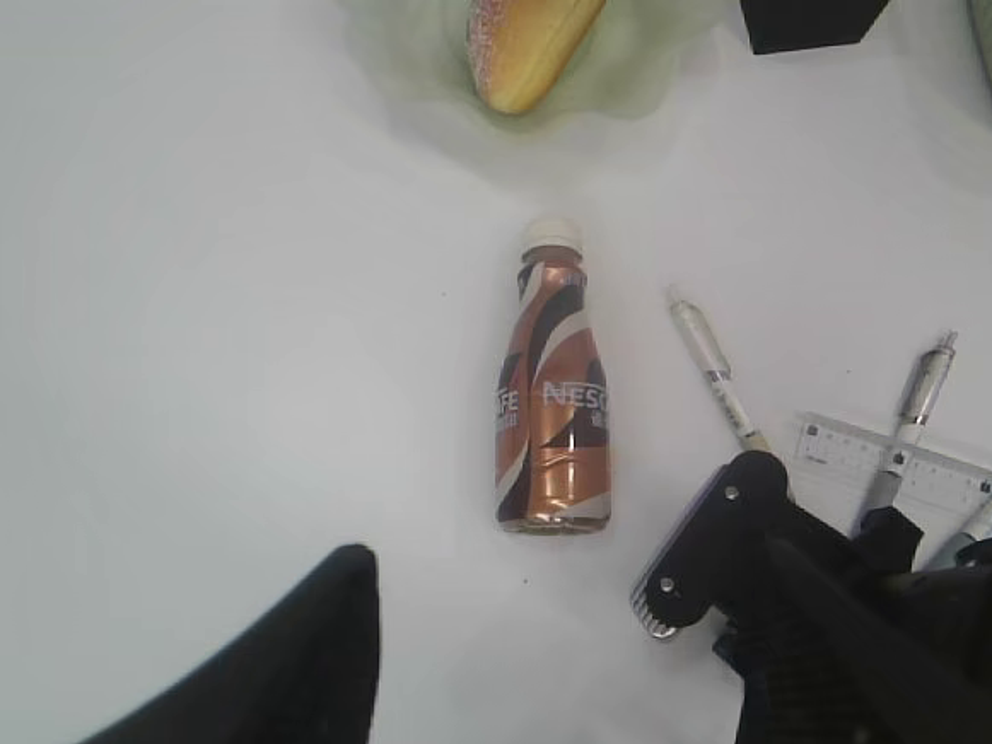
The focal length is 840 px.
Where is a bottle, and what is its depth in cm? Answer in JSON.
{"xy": [552, 408], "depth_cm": 40.3}
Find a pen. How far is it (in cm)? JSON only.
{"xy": [934, 366], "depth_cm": 47.9}
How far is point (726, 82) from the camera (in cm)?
51.5
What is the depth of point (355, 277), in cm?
46.5
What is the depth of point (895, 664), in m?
0.086
